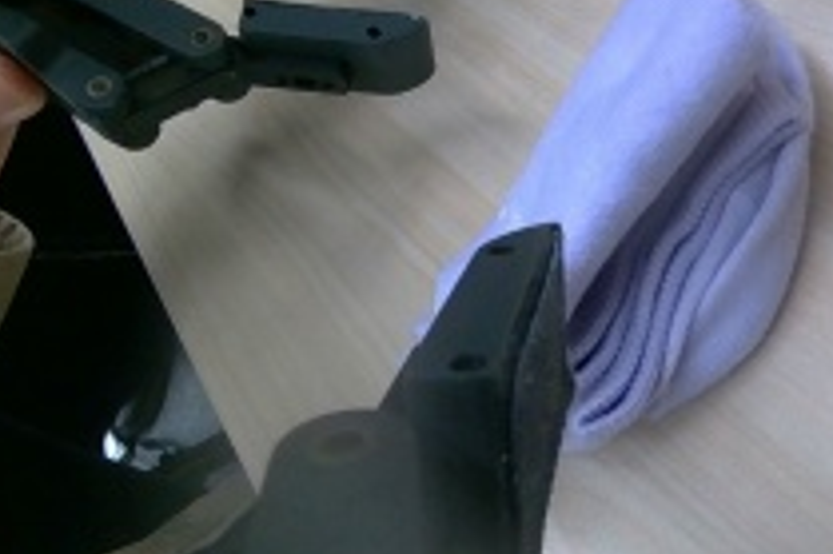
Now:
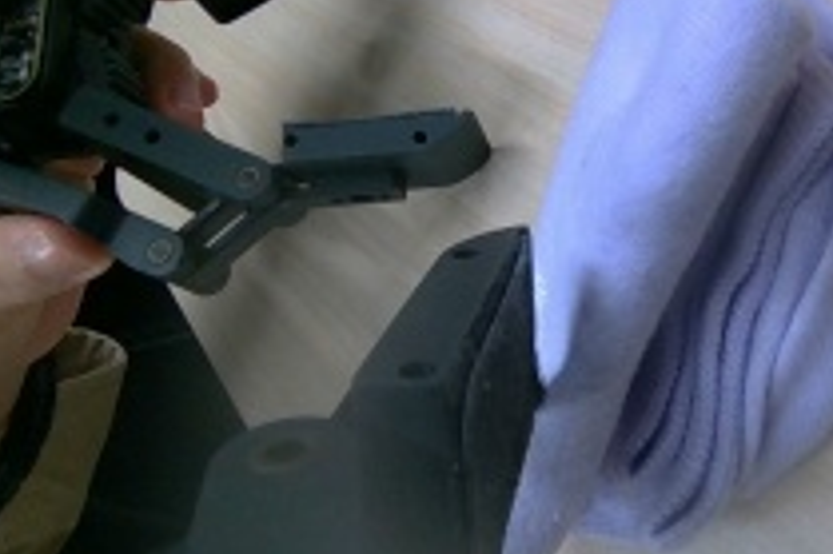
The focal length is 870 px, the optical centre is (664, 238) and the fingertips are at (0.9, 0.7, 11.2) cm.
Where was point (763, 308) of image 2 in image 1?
[697, 260]
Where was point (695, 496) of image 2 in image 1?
[618, 401]
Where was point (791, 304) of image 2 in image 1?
[719, 260]
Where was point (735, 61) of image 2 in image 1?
[711, 59]
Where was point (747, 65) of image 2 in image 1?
[720, 64]
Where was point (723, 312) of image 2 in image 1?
[665, 259]
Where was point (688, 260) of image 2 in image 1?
[647, 206]
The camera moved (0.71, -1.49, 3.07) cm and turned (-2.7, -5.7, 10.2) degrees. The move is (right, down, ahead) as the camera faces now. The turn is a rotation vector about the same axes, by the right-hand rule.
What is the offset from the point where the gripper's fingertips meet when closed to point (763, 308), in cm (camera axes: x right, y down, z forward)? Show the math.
Same point in image 1: (697, 260)
Lens distortion: small
Corrected for the turn = (697, 260) rotated by (2.7, 5.7, -10.2) degrees = (784, 205)
Disparity in y = 205 - 308 = -103 px
Pixels from centre = 205 - 238 = -33 px
Depth = (focal length × move down - pixels from centre × move ahead) / disparity = (870 × (-1.49) - (-33) × 3.07) / (-103) = (-1296.3 - (-101.31)) / (-103) = -1194.99 / (-103) = 11.6 cm
Right of the camera = (x - centre x) × depth / focal length = (763 - 664) × 11.6 / 870 = 1.3 cm
Down from the camera = (y - centre y) × depth / focal length = (308 - 238) × 11.6 / 870 = 0.9 cm
Offset = (right, down, depth) - fingertips = (1.3, 0.9, 11.6) - (0.9, 0.7, 11.2) = (0.4, 0.2, 0.4) cm
Between the fingers? yes
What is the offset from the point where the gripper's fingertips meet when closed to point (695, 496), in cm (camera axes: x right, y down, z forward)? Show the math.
Same point in image 1: (618, 401)
Lens distortion: small
Corrected for the turn = (618, 401) rotated by (2.7, 5.7, -10.2) degrees = (730, 357)
Disparity in y = 357 - 496 = -139 px
Pixels from centre = 357 - 238 = 119 px
Depth = (focal length × move down - pixels from centre × move ahead) / disparity = (870 × (-1.49) - 119 × 3.07) / (-139) = (-1296.3 - 365.33) / (-139) = -1661.63 / (-139) = 12.0 cm
Right of the camera = (x - centre x) × depth / focal length = (695 - 664) × 12.0 / 870 = 0.4 cm
Down from the camera = (y - centre y) × depth / focal length = (496 - 238) × 12.0 / 870 = 3.6 cm
Offset = (right, down, depth) - fingertips = (0.4, 3.6, 12.0) - (0.9, 0.7, 11.2) = (-0.5, 2.9, 0.8) cm
Between the fingers? no
